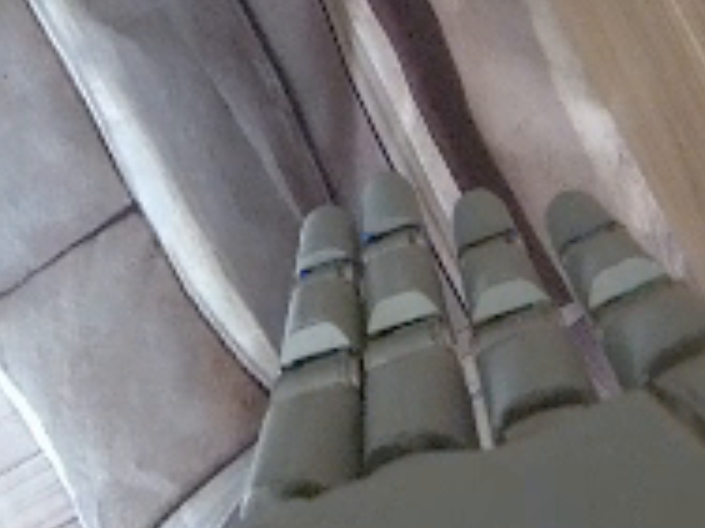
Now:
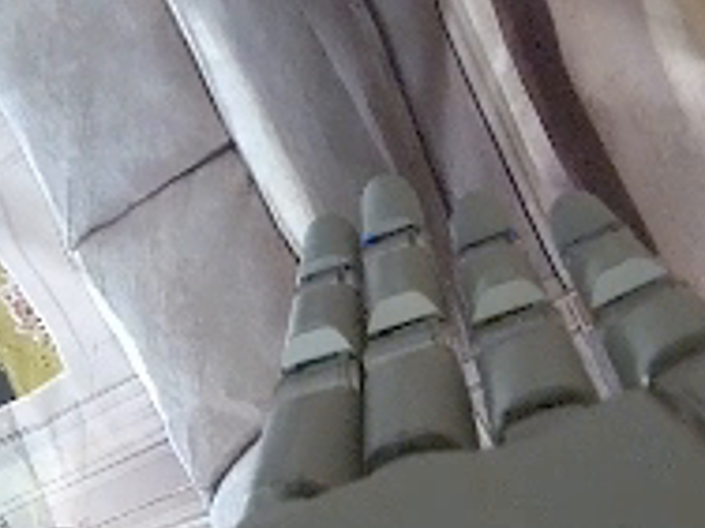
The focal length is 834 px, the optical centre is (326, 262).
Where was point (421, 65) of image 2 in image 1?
[328, 119]
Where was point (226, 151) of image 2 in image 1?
[129, 214]
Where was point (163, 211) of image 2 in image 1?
[64, 278]
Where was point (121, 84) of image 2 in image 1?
[17, 146]
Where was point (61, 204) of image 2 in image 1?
out of view
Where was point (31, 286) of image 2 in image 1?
out of view
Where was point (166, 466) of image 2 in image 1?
out of view
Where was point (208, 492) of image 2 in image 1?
out of view
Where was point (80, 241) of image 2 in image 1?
out of view
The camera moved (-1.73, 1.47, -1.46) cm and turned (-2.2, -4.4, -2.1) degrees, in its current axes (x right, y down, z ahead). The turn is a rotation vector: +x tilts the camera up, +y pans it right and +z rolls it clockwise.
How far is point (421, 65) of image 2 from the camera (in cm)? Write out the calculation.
Match in image 1: (328, 119)
Lens distortion: small, but non-square pixels can throw off triangulation
Depth ≈ 57.3 cm
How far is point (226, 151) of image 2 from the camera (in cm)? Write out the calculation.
Match in image 1: (129, 214)
Lens distortion: small, but non-square pixels can throw off triangulation
Depth ≈ 56.2 cm
